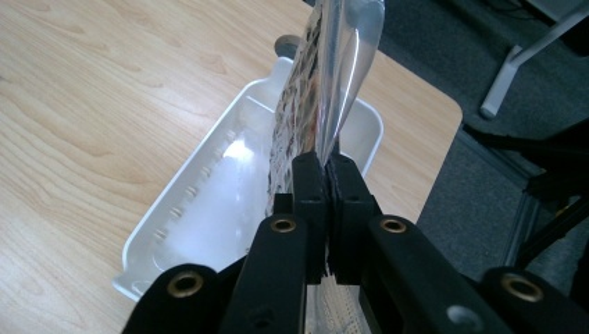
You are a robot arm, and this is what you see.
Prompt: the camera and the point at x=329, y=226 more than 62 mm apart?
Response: yes

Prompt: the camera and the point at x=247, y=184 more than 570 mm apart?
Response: no

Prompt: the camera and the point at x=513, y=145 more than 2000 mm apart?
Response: no

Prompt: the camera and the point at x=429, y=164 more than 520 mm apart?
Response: no

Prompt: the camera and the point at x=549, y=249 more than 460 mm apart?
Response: yes

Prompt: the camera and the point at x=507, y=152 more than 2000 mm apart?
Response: no

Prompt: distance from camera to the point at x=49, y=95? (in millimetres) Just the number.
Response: 321

